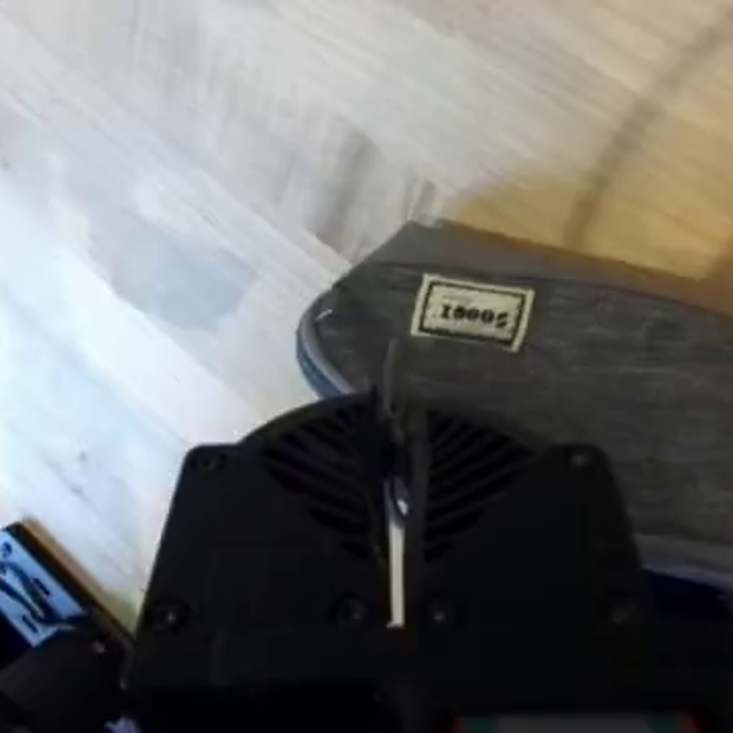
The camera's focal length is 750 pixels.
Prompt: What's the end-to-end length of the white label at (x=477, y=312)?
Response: Roughly 3.4cm at its longest.

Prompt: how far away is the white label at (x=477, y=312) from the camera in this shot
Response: Close to 22.8cm.

